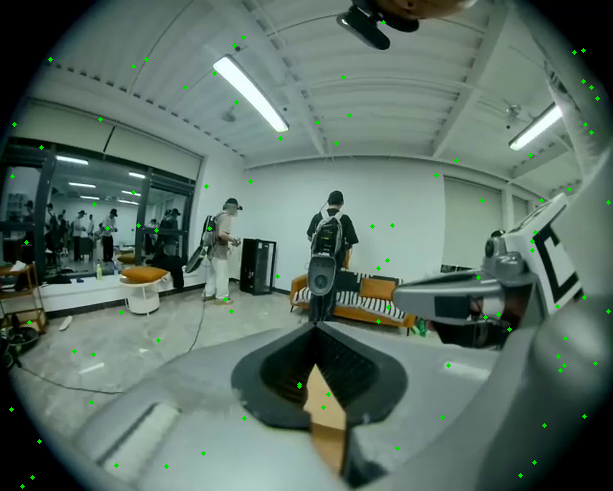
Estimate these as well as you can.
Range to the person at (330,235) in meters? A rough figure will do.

1.5 metres.

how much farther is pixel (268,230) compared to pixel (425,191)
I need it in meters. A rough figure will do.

Something like 0.9 metres.

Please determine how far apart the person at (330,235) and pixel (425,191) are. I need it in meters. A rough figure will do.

My estimate is 1.7 metres.

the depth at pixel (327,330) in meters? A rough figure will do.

Approximately 0.1 metres.

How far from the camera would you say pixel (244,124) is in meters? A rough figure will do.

1.7 metres from the camera.

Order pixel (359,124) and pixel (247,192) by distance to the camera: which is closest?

Pixel (359,124) is closest.

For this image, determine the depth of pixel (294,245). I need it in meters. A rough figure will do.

I'd estimate 2.5 metres.

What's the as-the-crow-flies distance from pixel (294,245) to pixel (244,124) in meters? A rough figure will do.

About 2.2 metres.

